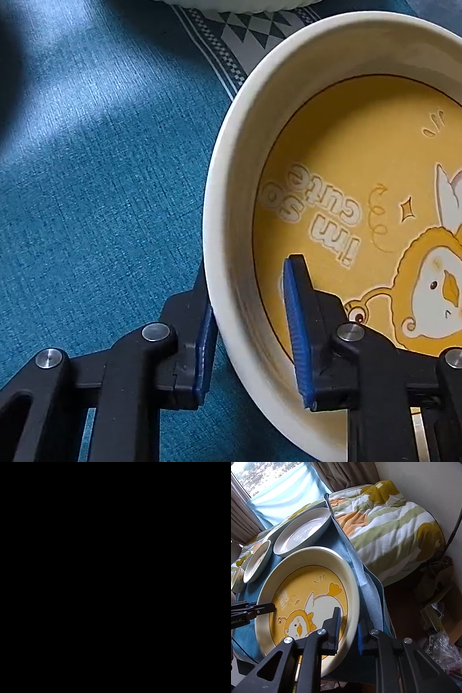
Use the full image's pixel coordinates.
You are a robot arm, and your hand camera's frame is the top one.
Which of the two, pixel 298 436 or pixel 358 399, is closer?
pixel 358 399

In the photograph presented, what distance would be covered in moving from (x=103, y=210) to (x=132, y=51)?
79mm

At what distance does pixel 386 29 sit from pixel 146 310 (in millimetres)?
157

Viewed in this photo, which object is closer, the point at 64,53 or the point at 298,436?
the point at 298,436

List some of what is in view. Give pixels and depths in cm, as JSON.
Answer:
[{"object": "blue tablecloth", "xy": [23, 197], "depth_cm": 13.4}]

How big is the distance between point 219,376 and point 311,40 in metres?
0.131

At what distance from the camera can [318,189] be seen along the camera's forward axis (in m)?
0.139

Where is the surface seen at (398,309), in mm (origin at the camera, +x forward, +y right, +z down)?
(136, 69, 35)

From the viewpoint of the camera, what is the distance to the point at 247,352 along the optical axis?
0.096m

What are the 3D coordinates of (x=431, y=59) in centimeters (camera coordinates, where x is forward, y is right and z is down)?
(14.0, 9.8, -8.1)

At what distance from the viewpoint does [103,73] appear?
14.8cm

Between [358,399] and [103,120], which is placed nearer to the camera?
[358,399]

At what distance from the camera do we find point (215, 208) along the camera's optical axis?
104mm

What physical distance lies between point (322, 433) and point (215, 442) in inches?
2.26

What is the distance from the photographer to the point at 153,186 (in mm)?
147

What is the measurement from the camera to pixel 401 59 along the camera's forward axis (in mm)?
143

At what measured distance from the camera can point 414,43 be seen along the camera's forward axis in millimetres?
134

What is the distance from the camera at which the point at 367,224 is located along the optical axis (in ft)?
0.456
